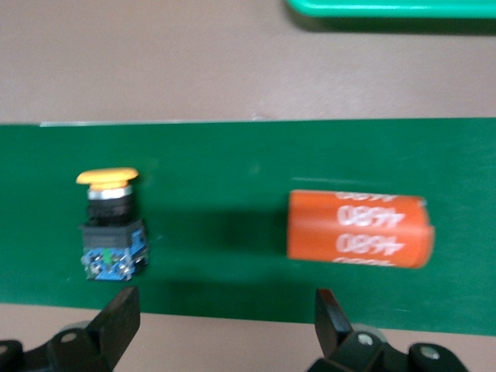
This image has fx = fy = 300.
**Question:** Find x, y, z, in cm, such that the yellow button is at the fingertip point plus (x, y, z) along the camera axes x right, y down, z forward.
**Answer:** (-8.7, -3.3, 4.9)

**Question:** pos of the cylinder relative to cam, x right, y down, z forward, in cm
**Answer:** (6.4, 2.4, 17.8)

